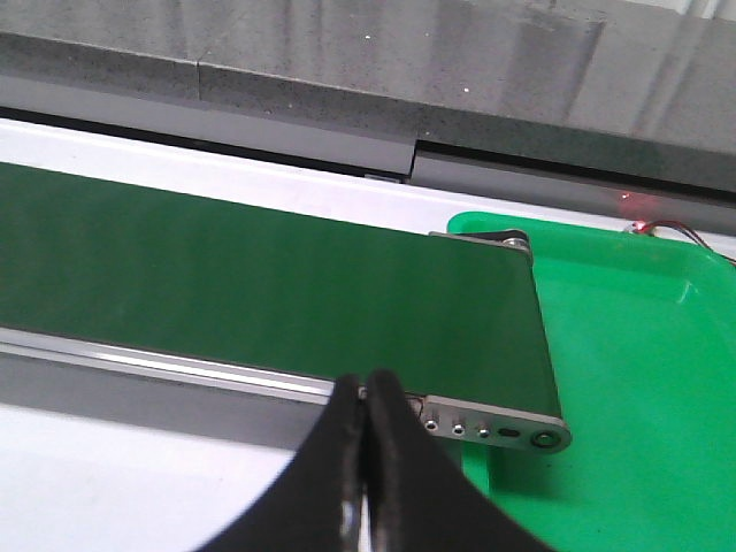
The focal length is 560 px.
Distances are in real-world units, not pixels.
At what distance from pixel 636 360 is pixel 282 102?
0.395 m

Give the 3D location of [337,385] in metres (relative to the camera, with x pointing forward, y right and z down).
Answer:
(0.103, -0.005, 0.022)

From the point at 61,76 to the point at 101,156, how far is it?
0.086 meters

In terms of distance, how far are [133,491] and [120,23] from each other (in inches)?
19.24

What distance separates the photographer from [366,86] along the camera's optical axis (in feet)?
1.839

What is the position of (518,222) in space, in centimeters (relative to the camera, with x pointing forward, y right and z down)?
(52.3, 14.2, -3.7)

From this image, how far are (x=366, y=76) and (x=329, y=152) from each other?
0.280 feet

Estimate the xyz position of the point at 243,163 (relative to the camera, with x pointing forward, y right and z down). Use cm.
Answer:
(60.1, -12.8, -10.5)

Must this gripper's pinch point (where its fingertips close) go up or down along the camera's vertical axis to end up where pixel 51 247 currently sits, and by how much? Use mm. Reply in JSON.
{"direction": "up", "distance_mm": 41}

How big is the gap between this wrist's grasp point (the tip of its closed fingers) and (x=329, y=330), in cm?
22.1

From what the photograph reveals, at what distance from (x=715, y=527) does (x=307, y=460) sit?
14.37 inches

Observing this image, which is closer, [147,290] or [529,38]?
[147,290]

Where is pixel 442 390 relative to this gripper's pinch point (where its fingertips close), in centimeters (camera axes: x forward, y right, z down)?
(19.5, 4.0, 3.8)

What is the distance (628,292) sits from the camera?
51.8cm

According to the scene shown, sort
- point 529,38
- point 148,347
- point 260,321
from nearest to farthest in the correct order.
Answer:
point 148,347 < point 260,321 < point 529,38

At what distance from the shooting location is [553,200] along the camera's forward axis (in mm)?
614

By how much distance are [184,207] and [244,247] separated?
61mm

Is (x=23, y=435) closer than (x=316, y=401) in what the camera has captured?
No

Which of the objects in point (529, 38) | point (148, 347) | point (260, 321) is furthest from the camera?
point (529, 38)

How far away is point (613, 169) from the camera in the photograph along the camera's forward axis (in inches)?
22.54

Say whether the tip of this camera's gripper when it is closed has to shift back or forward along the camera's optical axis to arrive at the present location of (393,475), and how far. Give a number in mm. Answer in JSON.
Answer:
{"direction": "back", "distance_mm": 41}

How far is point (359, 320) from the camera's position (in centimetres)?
34.6

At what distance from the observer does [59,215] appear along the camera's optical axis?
38.1cm

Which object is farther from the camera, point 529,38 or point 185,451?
point 529,38

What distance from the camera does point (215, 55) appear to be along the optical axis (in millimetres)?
567

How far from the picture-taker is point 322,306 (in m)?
0.351

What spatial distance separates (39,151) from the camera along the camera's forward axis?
22.44 inches
